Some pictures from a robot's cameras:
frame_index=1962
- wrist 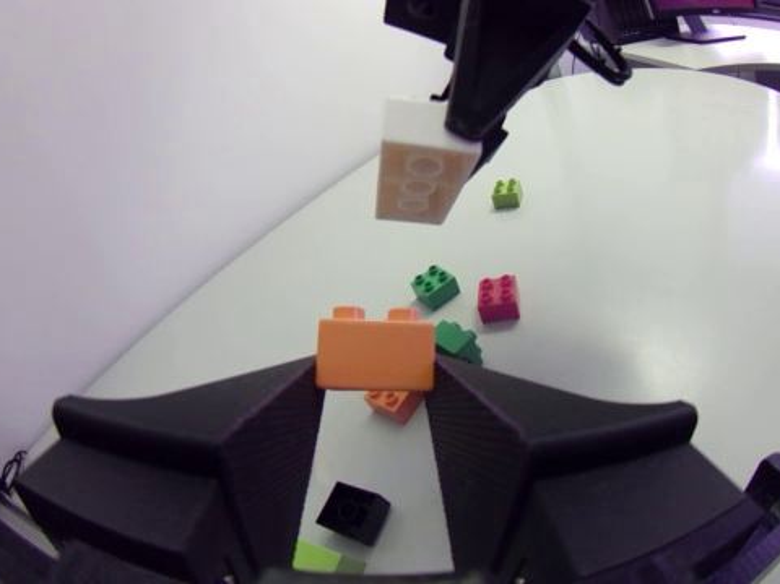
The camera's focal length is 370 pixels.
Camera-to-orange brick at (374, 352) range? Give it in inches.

4.1in

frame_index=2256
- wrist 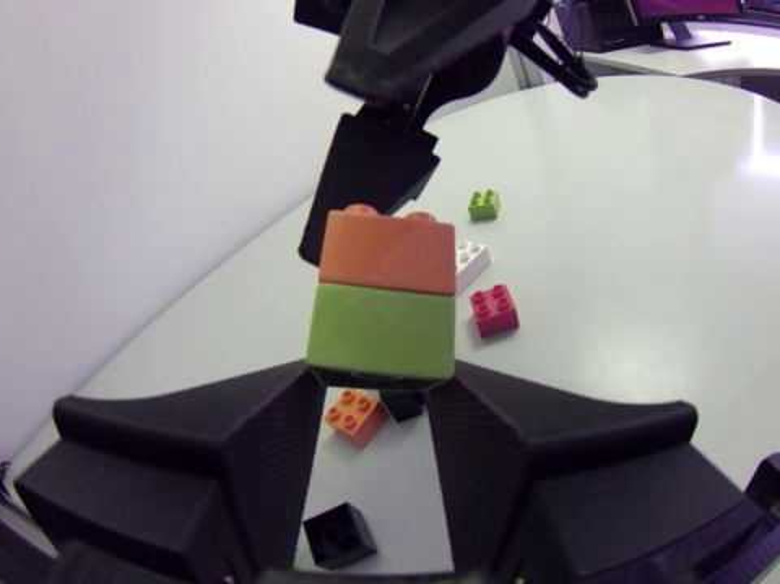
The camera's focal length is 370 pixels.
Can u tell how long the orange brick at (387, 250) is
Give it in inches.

1.3in

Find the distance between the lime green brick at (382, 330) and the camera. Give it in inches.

3.3in

